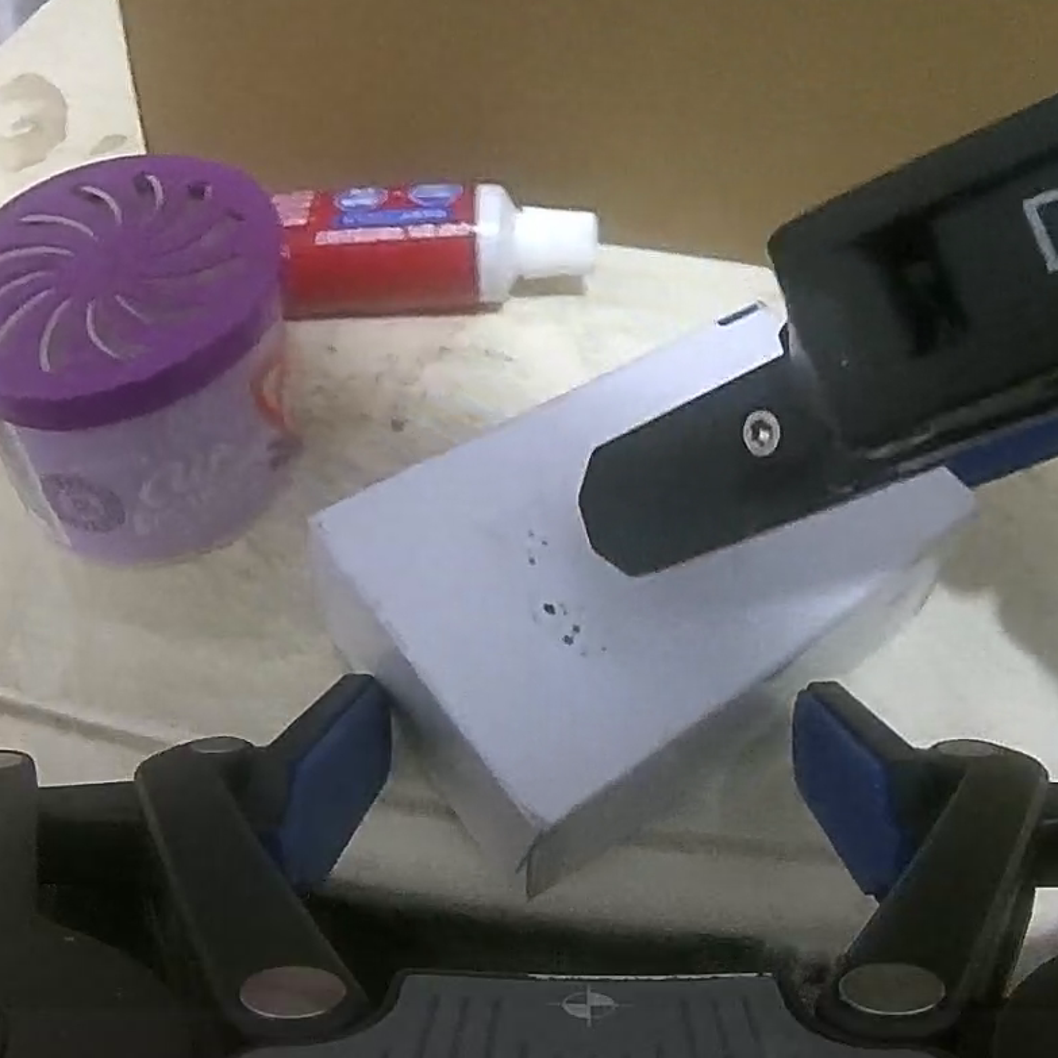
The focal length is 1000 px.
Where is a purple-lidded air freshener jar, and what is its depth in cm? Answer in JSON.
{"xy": [119, 357], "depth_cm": 14.2}
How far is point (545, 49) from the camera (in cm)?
19.9
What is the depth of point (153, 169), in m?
0.168
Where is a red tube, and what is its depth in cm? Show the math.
Pixel: (403, 235)
Opposite edges: (434, 183), (440, 314)
Apparent size = √((440 - 434)² + (314 - 183)²) = 131 px
Actual size ≈ 2.9 cm
Distance from the camera = focal length · actual size / apparent size = 1000 · 2.9 / 131 = 22.1 cm
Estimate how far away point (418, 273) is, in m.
0.208
